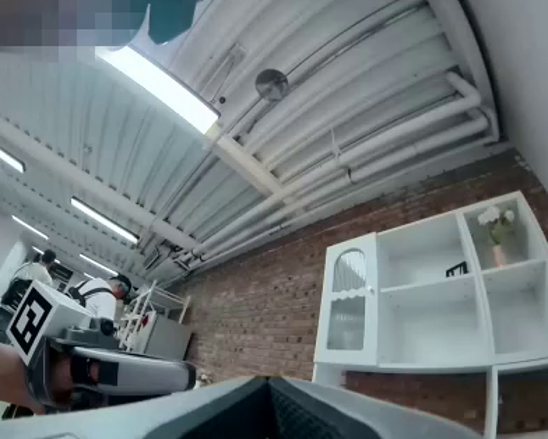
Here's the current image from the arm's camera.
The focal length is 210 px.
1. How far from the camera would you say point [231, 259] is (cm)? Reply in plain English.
Along the camera's viewing axis, point [231, 259] is 304.1 centimeters out.
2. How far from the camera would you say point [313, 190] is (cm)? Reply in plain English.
Along the camera's viewing axis, point [313, 190] is 192.1 centimeters out.
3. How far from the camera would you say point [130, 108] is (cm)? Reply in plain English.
Along the camera's viewing axis, point [130, 108] is 195.1 centimeters out.
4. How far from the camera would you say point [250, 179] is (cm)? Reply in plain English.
Along the camera's viewing axis, point [250, 179] is 215.6 centimeters out.
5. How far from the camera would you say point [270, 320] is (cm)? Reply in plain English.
Along the camera's viewing axis, point [270, 320] is 170.6 centimeters out.
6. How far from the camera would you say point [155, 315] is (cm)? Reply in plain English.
Along the camera's viewing axis, point [155, 315] is 227.4 centimeters out.
